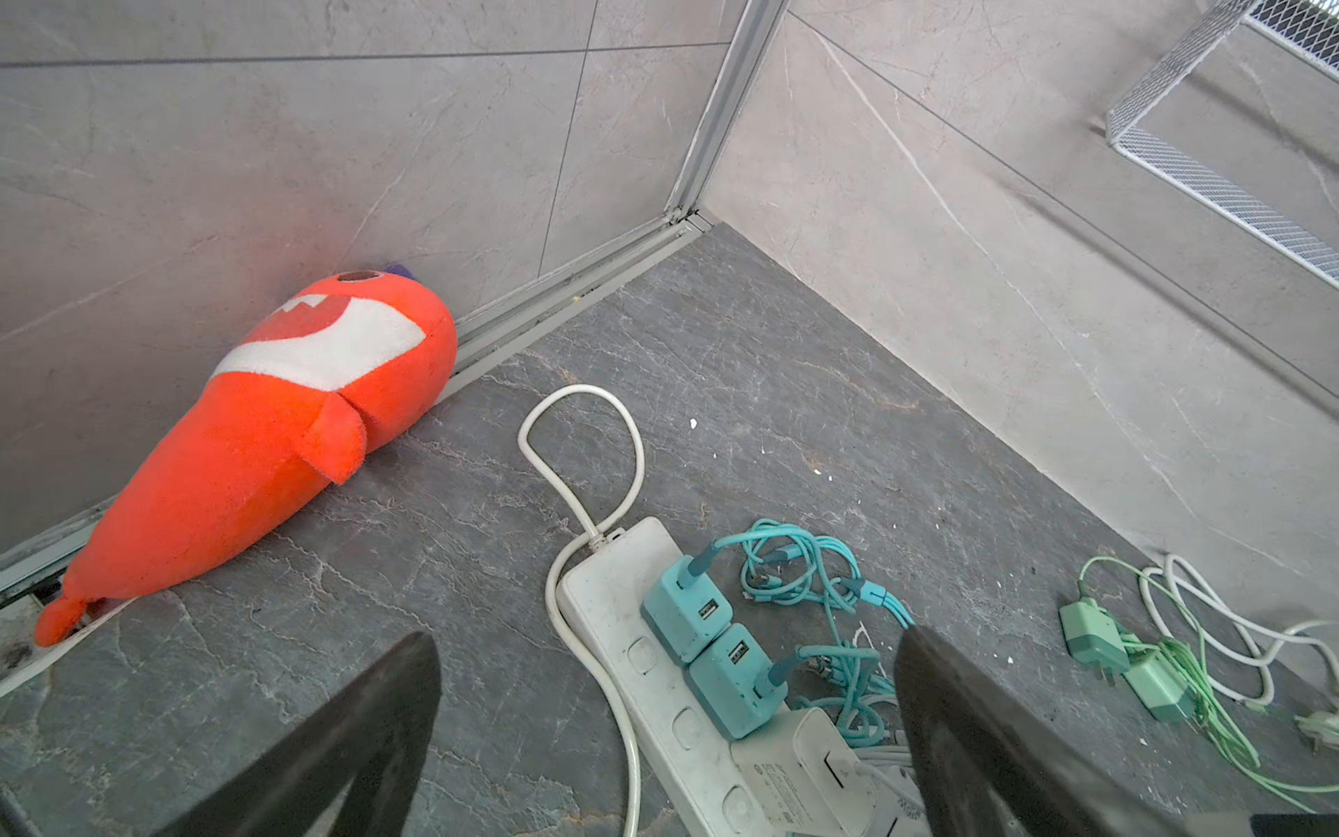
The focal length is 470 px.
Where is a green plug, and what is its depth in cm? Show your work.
Pixel: (1090, 629)
Endpoints: (1067, 647), (1118, 629)
Apparent size = √((1118 - 1067)² + (647 - 629)²) = 54 px
Actual size ≈ 5.1 cm
Depth = focal length × actual size / apparent size = 470 × 5.1 / 54 = 44.4 cm
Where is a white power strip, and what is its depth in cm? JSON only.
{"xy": [602, 588], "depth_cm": 27.9}
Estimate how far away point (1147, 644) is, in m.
0.448
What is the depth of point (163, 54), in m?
0.189
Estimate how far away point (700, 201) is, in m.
0.706
